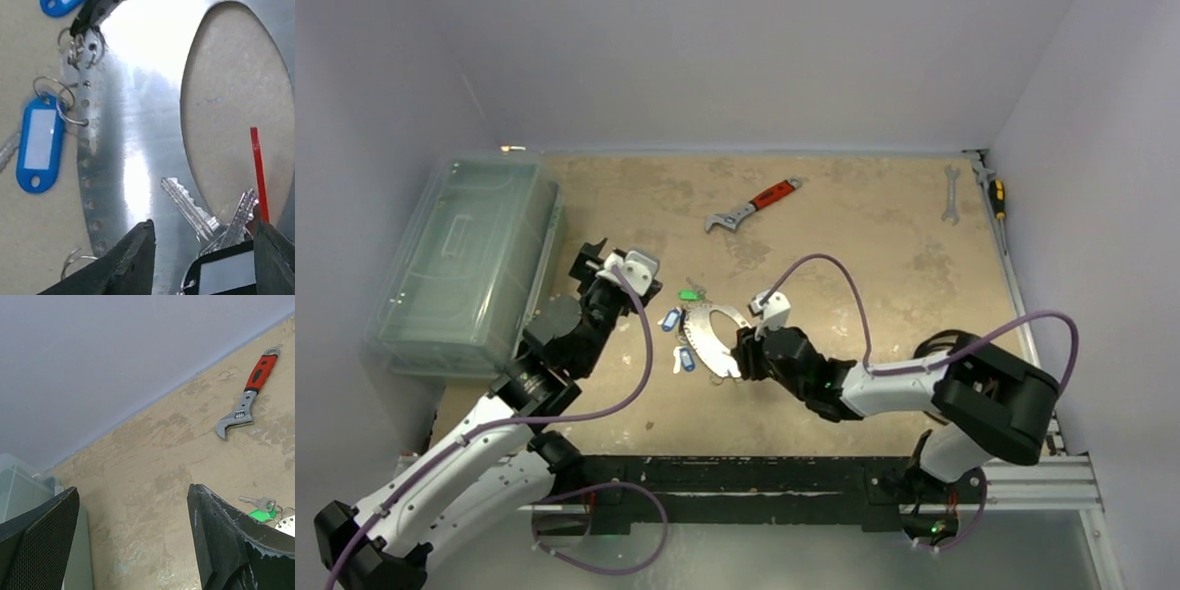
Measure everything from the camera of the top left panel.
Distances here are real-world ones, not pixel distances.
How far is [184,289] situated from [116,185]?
0.189 ft

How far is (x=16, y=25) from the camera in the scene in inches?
10.04

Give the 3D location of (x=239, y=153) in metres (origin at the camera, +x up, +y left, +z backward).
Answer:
(-0.003, -0.041, -0.193)

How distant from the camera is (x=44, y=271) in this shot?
21.0 centimetres

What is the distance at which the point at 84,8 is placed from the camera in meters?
0.234

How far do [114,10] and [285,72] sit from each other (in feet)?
0.306

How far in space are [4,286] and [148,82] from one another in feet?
0.381

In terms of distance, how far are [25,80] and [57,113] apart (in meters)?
0.032

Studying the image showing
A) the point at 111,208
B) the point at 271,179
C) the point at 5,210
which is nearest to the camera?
the point at 271,179

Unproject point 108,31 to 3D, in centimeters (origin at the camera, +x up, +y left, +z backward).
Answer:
(5.9, 1.9, -22.9)

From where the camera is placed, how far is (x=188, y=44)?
0.214 m

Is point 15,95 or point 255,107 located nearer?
point 255,107

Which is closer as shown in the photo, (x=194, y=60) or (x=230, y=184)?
(x=230, y=184)

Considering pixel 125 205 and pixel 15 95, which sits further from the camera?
pixel 15 95

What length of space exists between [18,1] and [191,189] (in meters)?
0.149

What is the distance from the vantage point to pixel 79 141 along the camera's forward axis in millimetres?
221

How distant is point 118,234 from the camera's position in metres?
0.201

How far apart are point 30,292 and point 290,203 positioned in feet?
0.406

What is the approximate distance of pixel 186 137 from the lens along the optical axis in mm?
204

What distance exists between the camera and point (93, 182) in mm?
212

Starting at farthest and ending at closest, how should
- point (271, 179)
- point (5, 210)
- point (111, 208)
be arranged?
point (5, 210) → point (111, 208) → point (271, 179)

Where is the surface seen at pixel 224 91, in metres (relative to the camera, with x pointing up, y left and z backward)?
(0.026, -0.036, -0.203)

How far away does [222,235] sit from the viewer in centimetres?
18.5
